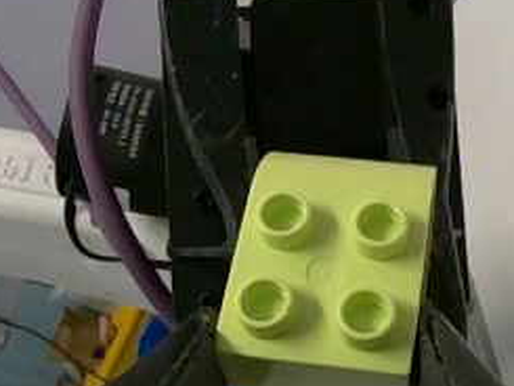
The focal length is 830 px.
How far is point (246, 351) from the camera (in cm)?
13.2
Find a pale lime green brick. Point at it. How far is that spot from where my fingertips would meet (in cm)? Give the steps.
Where the fingertips would meet: at (322, 326), depth ≈ 14.9 cm
Pale lime green brick: at (317, 280), depth ≈ 13.7 cm
Forward = object depth - fingertip depth = 13.7 - 14.9 = -1.2 cm
Right of the fingertips ≈ 0.0 cm
Down from the fingertips ≈ -0.9 cm
Total distance = √(forward² + right² + down²) = √((-1.2)² + 0.0² + (-0.9)²) = 1.5 cm
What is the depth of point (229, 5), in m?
0.239
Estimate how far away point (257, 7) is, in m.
0.245
